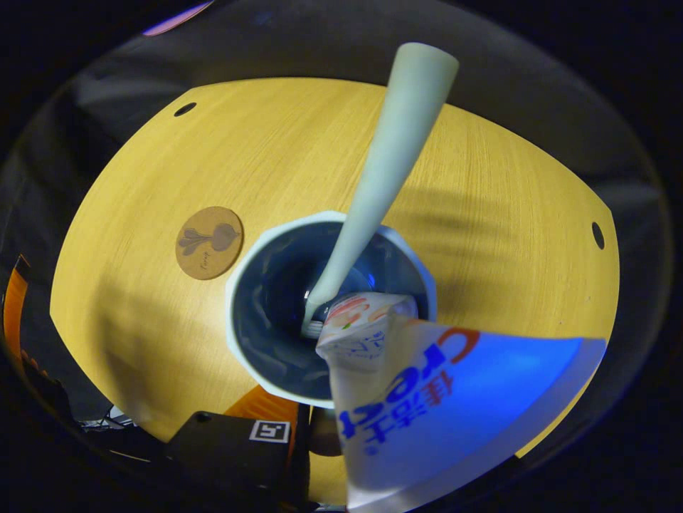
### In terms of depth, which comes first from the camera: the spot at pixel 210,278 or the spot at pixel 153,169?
The spot at pixel 210,278 is closer.

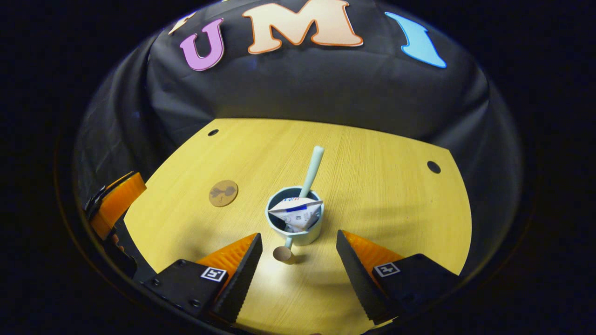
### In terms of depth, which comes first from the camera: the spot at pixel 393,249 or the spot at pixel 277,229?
The spot at pixel 277,229 is closer.

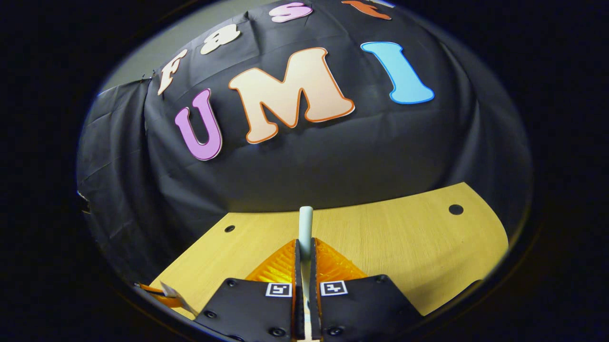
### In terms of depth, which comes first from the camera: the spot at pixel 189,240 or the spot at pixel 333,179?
The spot at pixel 333,179 is closer.

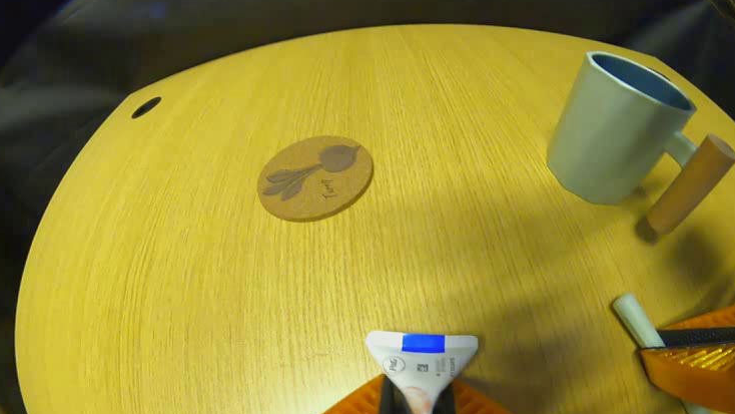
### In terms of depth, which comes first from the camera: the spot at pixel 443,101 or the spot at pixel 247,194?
The spot at pixel 247,194 is closer.

